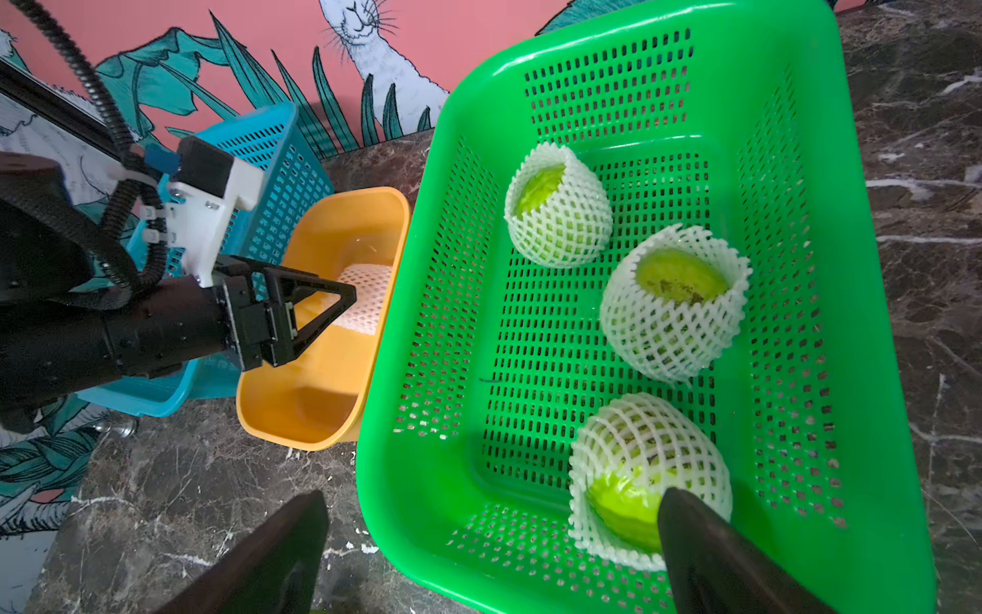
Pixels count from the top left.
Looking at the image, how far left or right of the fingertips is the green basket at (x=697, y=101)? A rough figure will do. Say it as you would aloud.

right: seventeen centimetres

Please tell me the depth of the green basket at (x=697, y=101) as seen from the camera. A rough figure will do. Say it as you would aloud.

twenty-eight centimetres

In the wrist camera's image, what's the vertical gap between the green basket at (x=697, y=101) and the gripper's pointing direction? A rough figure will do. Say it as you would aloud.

up: eleven centimetres

